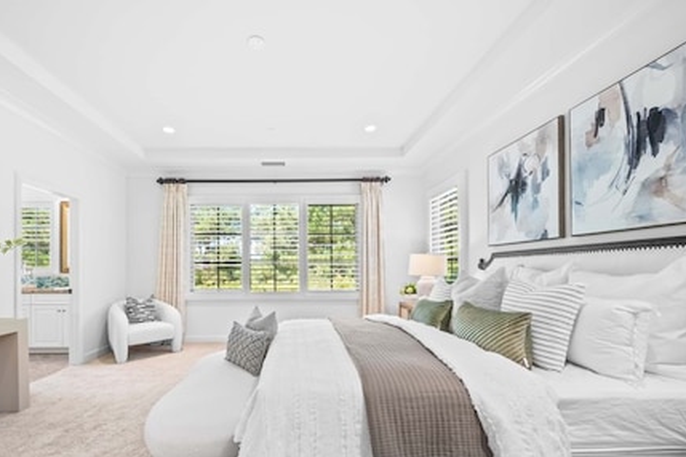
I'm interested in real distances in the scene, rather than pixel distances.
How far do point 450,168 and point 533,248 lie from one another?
199cm

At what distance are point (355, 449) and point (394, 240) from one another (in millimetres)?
4540

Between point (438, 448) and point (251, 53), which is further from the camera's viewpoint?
point (251, 53)

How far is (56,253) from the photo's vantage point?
5224mm

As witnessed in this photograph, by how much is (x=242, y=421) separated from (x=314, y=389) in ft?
1.13

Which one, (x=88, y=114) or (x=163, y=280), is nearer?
(x=88, y=114)

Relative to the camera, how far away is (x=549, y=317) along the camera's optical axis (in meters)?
2.23

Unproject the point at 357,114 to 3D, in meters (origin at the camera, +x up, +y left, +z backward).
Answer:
(1.15, -0.10, -4.20)

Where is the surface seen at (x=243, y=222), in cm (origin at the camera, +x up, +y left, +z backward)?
(6, 155, -576)

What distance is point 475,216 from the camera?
4.41m

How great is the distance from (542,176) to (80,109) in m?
4.02

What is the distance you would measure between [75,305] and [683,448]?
5139 mm

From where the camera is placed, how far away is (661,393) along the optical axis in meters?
1.78

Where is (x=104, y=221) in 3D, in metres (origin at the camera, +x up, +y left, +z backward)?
(0.09, 3.18, -4.79)

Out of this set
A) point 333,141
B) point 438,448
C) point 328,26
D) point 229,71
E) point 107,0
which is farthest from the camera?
point 333,141

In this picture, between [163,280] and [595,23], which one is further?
[163,280]

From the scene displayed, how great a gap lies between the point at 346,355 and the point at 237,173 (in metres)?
4.25

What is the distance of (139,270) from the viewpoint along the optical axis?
212 inches

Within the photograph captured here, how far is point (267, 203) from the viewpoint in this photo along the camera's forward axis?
5.83 m

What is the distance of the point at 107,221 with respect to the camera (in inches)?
192

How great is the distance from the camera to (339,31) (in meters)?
2.70

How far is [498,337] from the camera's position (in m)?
2.21

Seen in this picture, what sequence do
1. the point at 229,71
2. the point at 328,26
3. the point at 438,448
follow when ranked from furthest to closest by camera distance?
1. the point at 229,71
2. the point at 328,26
3. the point at 438,448
